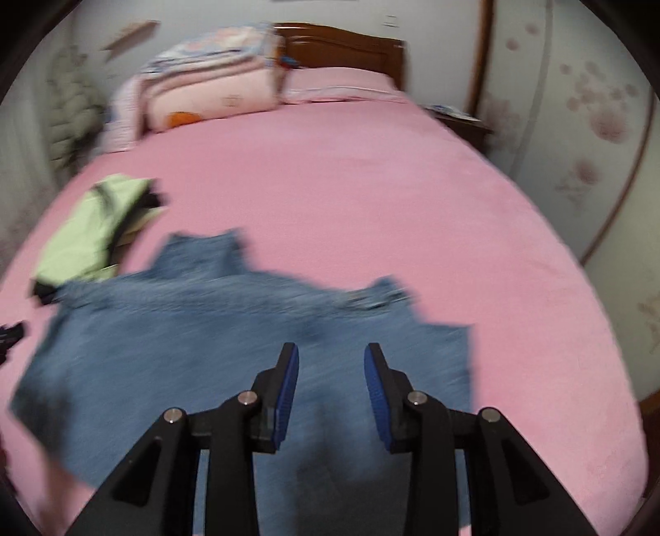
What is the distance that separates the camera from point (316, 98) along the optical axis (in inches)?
39.17

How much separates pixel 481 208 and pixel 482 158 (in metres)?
0.385

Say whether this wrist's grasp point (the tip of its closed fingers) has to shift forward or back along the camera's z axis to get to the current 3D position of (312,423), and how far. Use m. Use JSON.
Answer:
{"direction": "forward", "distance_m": 0.063}

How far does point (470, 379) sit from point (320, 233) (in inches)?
10.57

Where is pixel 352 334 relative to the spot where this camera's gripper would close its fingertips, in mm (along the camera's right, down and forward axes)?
(20, 13, 121)

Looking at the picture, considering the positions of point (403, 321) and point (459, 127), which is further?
point (459, 127)

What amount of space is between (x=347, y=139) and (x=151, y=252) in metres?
0.564

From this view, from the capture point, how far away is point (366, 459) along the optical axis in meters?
0.169

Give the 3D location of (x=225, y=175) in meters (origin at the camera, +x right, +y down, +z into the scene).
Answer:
(-0.230, -0.239, 0.482)

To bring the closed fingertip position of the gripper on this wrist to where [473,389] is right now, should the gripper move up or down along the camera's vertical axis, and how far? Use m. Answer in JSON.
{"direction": "down", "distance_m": 0.058}

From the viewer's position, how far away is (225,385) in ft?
0.690

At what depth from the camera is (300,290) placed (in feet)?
0.916

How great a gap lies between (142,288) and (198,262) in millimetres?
85

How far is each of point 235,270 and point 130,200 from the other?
0.294 metres

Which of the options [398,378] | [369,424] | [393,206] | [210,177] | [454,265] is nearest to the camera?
[398,378]

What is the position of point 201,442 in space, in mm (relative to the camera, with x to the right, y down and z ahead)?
(-43, 52, 64)

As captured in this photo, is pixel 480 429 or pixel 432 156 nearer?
pixel 480 429

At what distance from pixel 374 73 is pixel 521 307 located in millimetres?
1501

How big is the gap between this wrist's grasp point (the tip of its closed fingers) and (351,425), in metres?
0.104

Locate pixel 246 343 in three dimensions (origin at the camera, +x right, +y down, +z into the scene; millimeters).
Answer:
(-84, 58, 238)

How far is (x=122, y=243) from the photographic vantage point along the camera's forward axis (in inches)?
12.11

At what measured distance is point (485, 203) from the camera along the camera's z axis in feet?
1.445

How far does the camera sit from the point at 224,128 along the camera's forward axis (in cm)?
74.0

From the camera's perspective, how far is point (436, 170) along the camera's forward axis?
0.515 m

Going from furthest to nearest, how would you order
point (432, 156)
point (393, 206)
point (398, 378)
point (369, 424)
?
point (432, 156) → point (393, 206) → point (369, 424) → point (398, 378)

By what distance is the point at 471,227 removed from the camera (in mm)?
380

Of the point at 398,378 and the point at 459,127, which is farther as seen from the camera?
the point at 459,127
